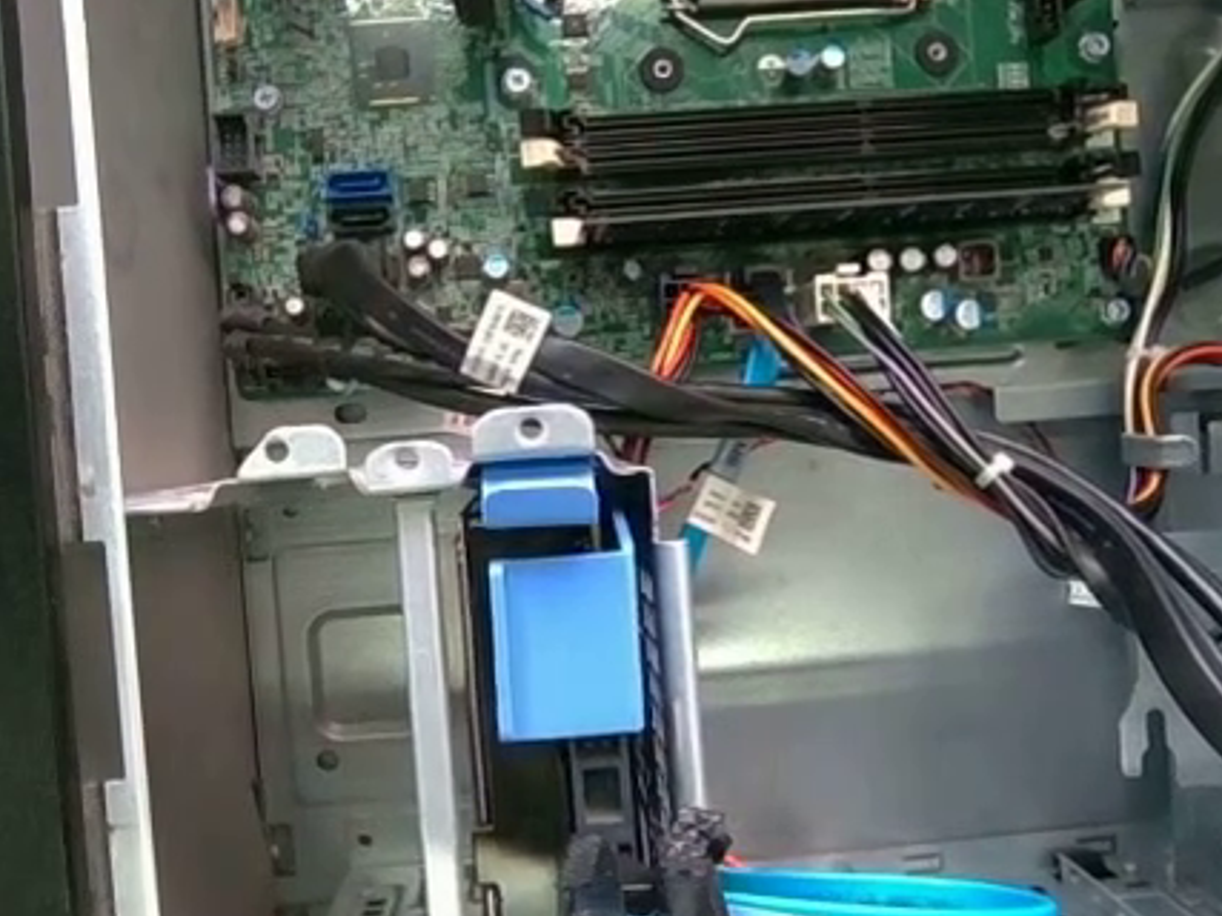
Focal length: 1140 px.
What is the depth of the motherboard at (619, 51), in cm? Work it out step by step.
True size ~ 24.3 cm
Edge pixels: (207, 51), (1114, 51)
Size in the image = 1114 - 207 = 907 px
Depth = focal length * true size / size in the image = 1140 * 24.3 / 907 = 30.5 cm
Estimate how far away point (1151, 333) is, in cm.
29.4
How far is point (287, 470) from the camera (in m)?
0.158
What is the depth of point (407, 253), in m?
0.294
